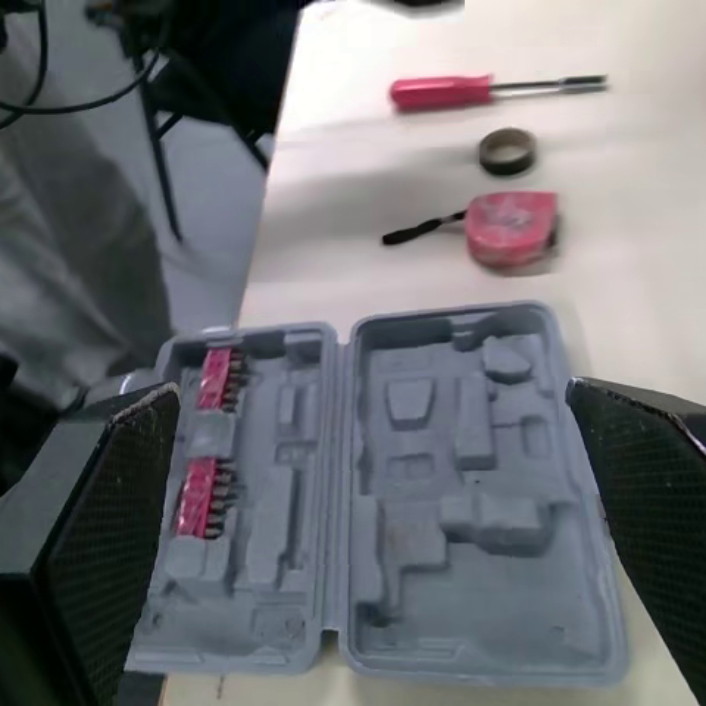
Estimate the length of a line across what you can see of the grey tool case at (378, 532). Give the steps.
Actual size ≈ 19.4 cm
Edge pixels: (377, 674), (382, 316)
Apparent size = √((382 − 377)² + (674 − 316)²) = 358 px
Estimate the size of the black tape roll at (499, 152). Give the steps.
Actual size ≈ 4.0 cm
Edge pixels: (480, 152), (534, 152)
Apparent size = 534 − 480 = 54 px
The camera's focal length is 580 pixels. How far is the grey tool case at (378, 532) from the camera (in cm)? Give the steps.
Distance from the camera = focal length × actual size / apparent size = 580 × 19.4 / 358 = 31.4 cm
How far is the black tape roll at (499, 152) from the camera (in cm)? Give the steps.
Distance from the camera = focal length × actual size / apparent size = 580 × 4.0 / 54 = 43.0 cm
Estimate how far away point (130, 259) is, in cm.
92.8
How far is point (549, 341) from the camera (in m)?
0.32
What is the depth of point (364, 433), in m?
0.33
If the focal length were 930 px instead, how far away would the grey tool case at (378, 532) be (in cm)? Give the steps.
Distance from the camera = focal length × actual size / apparent size = 930 × 19.4 / 358 = 50.4 cm
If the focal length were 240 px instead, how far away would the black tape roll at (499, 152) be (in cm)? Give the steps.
Distance from the camera = focal length × actual size / apparent size = 240 × 4.0 / 54 = 17.8 cm
